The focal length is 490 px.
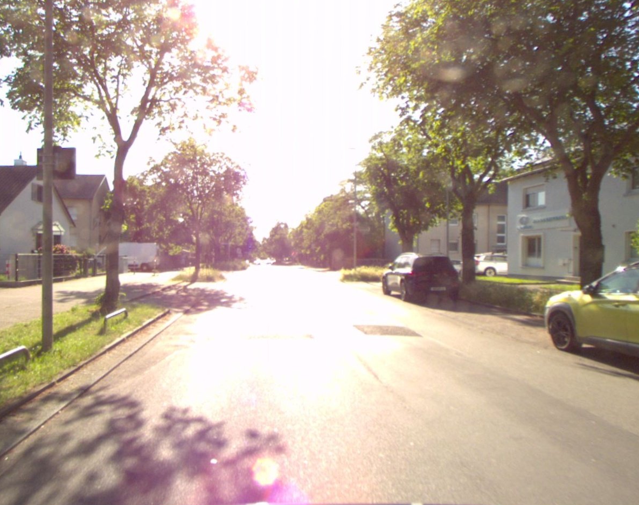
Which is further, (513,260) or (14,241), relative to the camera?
(513,260)

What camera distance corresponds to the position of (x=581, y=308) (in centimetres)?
863

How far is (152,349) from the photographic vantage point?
8.45m

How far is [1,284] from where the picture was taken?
1711 cm

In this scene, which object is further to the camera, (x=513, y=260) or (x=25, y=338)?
(x=513, y=260)

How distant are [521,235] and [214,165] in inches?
729

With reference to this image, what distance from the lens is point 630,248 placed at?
920 inches

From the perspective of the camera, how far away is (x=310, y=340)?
939 centimetres

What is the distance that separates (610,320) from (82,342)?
826cm

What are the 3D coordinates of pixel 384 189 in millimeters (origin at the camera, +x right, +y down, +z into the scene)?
(3116, -3311, 26991)

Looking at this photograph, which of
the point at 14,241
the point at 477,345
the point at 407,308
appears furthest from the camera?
the point at 14,241

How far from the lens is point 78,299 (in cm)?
1484

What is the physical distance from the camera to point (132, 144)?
11244 millimetres

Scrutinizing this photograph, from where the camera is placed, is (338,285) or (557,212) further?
(557,212)

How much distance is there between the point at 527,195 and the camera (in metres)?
30.8

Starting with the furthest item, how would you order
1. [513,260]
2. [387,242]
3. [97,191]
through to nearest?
1. [387,242]
2. [97,191]
3. [513,260]

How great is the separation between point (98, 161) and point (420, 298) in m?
12.7

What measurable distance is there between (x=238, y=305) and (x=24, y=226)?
1466cm

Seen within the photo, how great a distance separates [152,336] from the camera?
9726 millimetres

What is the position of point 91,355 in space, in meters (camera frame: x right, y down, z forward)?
(-3.53, 1.57, 7.02)

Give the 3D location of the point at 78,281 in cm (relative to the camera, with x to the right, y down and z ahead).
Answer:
(-1201, 138, 2254)

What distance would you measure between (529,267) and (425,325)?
20315 millimetres

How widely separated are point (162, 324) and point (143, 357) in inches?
135
